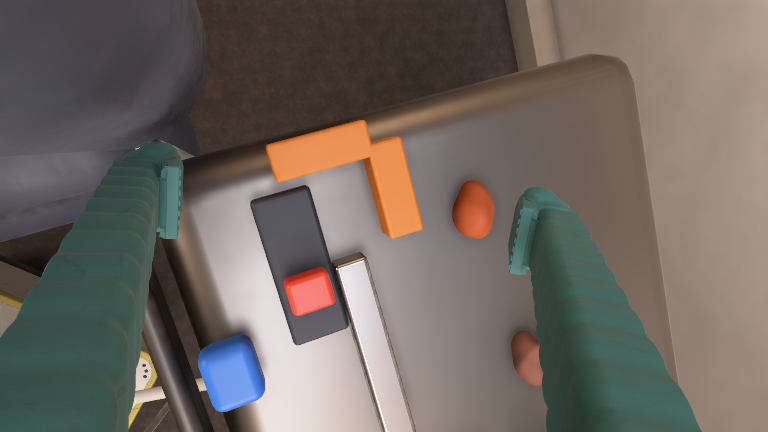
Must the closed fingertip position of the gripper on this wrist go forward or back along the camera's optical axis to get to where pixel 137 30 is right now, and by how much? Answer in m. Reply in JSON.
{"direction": "back", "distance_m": 0.051}

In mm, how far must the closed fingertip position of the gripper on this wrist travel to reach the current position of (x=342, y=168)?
148

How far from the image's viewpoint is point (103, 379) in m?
0.089

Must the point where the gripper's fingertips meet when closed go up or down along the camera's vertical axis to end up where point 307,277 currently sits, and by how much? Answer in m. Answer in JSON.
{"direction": "down", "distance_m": 0.056}

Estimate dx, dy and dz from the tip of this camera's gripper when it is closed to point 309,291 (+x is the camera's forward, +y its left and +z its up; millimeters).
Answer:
(100, 40, -67)

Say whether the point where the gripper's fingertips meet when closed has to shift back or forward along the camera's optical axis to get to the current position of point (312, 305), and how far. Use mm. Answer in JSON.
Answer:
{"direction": "forward", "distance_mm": 102}

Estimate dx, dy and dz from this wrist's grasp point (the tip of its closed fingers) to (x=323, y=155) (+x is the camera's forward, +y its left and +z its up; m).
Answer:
(0.092, 0.028, 0.040)

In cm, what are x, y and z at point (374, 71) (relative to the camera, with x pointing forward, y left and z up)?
(154.0, 2.9, 43.7)

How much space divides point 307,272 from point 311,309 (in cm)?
3.0

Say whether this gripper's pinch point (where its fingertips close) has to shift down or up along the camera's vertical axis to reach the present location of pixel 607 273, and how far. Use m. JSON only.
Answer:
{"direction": "down", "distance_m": 0.027}

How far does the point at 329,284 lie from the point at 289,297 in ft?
0.108

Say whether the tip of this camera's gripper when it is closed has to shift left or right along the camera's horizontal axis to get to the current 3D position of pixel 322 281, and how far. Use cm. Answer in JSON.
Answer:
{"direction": "left", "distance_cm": 3.0}

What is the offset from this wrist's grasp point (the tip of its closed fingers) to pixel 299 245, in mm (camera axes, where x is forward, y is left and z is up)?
(118, 51, -31)

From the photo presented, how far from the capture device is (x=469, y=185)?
18.04 inches

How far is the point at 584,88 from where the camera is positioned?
49.8cm

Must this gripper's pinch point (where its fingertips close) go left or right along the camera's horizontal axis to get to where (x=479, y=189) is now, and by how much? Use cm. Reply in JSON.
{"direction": "right", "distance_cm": 10.4}

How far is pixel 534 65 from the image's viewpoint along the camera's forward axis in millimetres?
1562

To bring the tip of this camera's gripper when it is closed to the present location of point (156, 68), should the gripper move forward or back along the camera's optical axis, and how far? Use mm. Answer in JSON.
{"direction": "forward", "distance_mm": 25}

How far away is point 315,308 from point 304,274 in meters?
0.028

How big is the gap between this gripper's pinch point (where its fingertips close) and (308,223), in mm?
126
